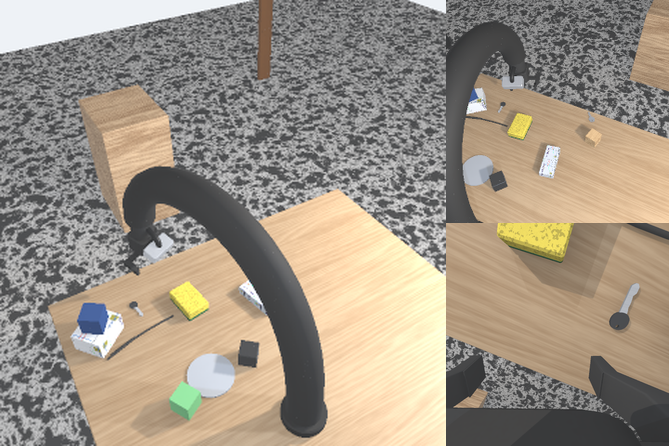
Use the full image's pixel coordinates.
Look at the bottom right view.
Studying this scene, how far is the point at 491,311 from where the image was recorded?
14.3cm

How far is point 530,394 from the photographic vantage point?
138.1cm

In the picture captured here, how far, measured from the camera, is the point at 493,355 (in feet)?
3.962

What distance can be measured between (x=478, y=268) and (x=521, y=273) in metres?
0.045

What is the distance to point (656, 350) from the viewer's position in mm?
165

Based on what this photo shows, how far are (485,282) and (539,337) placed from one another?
8.5cm

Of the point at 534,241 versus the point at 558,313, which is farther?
the point at 558,313

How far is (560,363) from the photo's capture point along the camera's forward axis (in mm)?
169

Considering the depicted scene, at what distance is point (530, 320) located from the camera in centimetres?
14.8

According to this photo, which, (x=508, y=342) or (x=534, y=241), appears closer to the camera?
(x=534, y=241)

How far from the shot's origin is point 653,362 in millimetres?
171

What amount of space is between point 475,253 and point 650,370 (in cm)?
24.3

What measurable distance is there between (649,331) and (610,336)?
0.142 ft

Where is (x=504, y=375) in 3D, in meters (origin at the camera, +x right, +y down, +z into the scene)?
(-0.553, 0.421, 1.288)

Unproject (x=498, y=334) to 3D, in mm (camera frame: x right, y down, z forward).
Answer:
(-73, 0, 153)

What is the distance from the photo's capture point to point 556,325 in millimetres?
151
